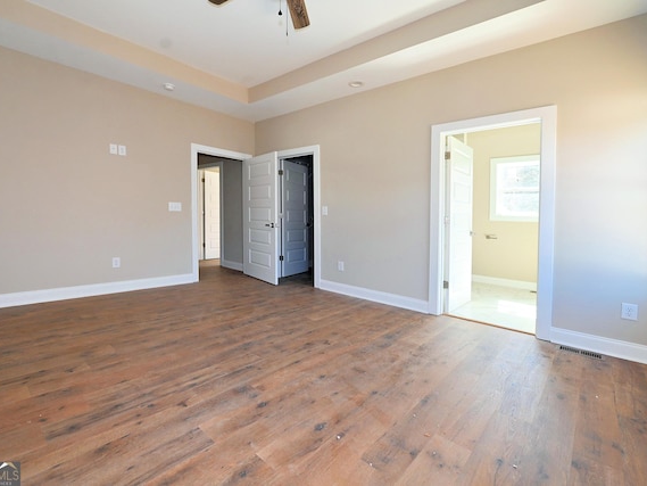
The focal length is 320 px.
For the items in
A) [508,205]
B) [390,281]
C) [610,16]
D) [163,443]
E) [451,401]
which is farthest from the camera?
[508,205]

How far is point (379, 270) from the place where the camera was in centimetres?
415

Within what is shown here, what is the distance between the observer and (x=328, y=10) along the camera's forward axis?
291 cm

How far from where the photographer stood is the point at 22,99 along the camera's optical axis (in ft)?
11.2

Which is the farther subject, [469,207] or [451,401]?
[469,207]

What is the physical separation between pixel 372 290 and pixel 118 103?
4.18 m

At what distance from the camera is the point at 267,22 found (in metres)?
3.10

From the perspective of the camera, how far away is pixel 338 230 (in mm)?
4582

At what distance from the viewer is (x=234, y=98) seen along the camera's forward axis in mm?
4562

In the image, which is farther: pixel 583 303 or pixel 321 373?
pixel 583 303

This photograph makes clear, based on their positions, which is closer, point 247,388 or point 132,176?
point 247,388

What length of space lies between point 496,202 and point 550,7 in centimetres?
345

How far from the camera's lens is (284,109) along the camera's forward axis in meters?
4.98

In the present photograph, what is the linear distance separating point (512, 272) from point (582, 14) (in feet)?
12.3

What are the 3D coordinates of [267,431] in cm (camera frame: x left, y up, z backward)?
(29, -96, -161)

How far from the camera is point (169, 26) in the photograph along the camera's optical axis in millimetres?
3154

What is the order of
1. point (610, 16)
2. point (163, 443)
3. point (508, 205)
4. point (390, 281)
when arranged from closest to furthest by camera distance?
point (163, 443) < point (610, 16) < point (390, 281) < point (508, 205)

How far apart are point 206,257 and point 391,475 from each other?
729 cm

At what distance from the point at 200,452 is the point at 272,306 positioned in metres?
2.38

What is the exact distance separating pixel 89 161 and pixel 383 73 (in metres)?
3.77

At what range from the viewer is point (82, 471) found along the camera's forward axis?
1.30 m

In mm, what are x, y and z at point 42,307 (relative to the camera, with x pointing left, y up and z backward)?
(3149, -726, -3444)

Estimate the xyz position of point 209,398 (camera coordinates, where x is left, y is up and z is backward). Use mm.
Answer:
(685, -933, -1883)
